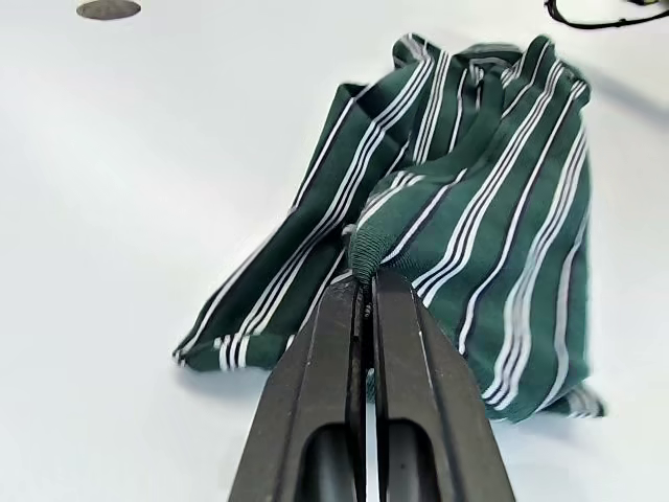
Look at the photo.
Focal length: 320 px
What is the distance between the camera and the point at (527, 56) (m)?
0.285 m
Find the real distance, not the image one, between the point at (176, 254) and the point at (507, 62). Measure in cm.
30.9 cm
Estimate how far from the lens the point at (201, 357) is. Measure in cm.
12.7 cm
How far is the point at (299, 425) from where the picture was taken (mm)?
54 mm
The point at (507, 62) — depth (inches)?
10.9 in
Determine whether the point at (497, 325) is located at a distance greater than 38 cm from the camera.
No
